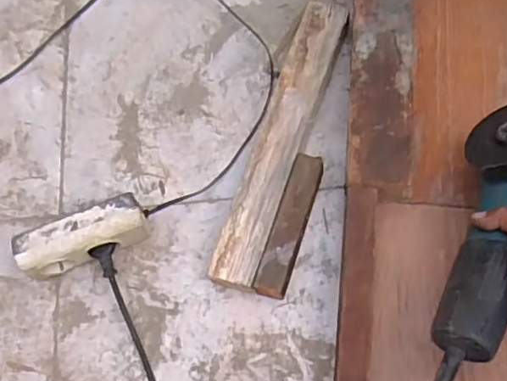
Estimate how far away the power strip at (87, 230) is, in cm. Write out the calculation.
Edges: (16, 263), (144, 214)
Actual span ≈ 15.0 cm
Apparent span = √((144 − 16)² + (263 − 214)²) = 137 px
Focal length ≈ 610 px
Distance = focal length × actual span ÷ apparent span = 610 × 15.0 ÷ 137 = 66.8 cm
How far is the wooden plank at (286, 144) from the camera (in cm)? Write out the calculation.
Edges: (326, 2), (230, 286)
Actual span ≈ 35.2 cm
Apparent span = √((326 − 230)² + (286 − 2)²) = 300 px
Distance = focal length × actual span ÷ apparent span = 610 × 35.2 ÷ 300 = 71.6 cm
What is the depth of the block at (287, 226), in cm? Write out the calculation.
Edges: (313, 156), (266, 296)
Actual span ≈ 16.3 cm
Apparent span = √((313 − 266)² + (296 − 156)²) = 148 px
Distance = focal length × actual span ÷ apparent span = 610 × 16.3 ÷ 148 = 67.2 cm
